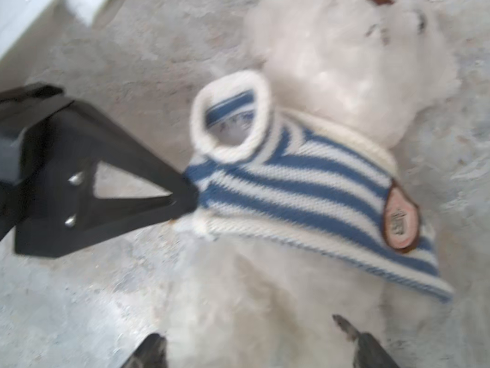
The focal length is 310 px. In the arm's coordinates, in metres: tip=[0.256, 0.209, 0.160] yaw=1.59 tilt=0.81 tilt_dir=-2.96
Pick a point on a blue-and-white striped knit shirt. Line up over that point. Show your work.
Blue-and-white striped knit shirt: pixel (288, 186)
Where the gripper would land: (283, 315)
Gap right in the picture ≈ 0.012 m
Gap up in the picture ≈ 0.064 m
Picture right, in the arm's axes = (cos(yaw), sin(yaw)) = (cos(1.59), sin(1.59)) = (-0.019, 1.000)
Picture up, in the arm's axes = (-sin(yaw), cos(yaw)) = (-1.000, -0.019)
Move = gap right * picture right + gap up * picture up = 0.012 * (-0.019, 1.000) + 0.064 * (-1.000, -0.019) = (-0.064, 0.011) m
Target = tip + move = (0.256, 0.209) + (-0.064, 0.011) = (0.192, 0.220) m
Length of the move = sqrt((-0.064)^2 + 0.011^2) = 0.065 m
Lined up to begin with (within 0.02 m)? 0.065 >= 0.02, so no
